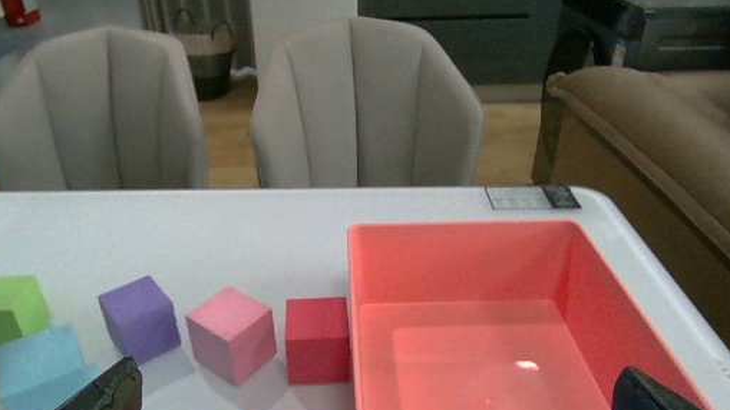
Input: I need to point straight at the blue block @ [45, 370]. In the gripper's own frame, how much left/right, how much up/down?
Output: 9.6 inches left; 9.7 inches down
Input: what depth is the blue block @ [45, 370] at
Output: 18.3 inches
